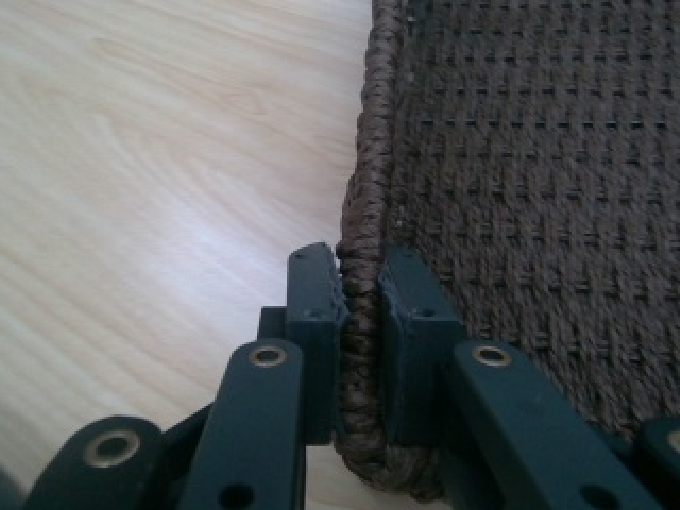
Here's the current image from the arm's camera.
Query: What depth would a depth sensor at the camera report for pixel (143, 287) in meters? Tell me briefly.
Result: Looks like 0.227 m.
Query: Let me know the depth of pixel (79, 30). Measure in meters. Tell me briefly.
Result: About 0.332 m.
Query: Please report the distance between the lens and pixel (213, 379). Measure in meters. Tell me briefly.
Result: Somewhere near 0.203 m.
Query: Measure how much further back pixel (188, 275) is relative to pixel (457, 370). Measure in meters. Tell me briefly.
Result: Looks like 0.157 m.
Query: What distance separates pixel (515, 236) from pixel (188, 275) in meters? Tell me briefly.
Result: They're about 0.155 m apart.
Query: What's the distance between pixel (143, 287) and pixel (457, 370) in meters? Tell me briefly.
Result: 0.194 m
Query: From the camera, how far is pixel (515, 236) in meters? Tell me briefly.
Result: Estimated at 0.205 m.
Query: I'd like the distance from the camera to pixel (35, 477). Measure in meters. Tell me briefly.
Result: 0.187 m or so.
